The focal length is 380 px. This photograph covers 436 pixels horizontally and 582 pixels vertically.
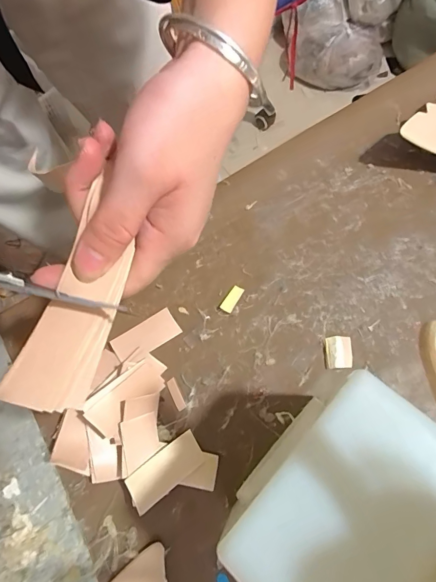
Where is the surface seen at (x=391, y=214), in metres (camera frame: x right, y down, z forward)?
(0.146, -0.064, 0.318)

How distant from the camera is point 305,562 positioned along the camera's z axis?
0.449 ft

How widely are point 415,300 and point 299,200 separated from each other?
123 millimetres

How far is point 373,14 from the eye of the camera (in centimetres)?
122.0

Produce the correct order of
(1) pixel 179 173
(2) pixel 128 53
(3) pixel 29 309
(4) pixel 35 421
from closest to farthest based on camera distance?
(1) pixel 179 173, (4) pixel 35 421, (3) pixel 29 309, (2) pixel 128 53

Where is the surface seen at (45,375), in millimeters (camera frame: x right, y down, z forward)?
(-77, 38, 170)

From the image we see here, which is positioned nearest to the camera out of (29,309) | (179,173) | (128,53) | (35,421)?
(179,173)

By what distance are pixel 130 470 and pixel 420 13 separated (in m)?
1.464

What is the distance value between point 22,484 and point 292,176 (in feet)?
1.039

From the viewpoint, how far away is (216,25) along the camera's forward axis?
0.168 m

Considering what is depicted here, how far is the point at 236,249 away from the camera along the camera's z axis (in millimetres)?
314

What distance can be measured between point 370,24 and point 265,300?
142.6 cm

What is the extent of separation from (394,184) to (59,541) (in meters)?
0.371

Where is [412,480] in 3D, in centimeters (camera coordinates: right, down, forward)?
(7.3, 7.1, 14.3)

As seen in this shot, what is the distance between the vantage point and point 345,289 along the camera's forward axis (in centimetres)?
29.7

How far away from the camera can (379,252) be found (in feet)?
1.003

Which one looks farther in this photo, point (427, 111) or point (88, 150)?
point (427, 111)

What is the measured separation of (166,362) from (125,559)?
126 millimetres

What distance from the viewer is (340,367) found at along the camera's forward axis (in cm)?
27.3

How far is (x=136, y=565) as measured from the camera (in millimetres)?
236

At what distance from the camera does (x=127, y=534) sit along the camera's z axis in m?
0.244

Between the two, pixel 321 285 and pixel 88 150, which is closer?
pixel 88 150

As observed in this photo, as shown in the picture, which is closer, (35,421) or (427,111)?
(35,421)
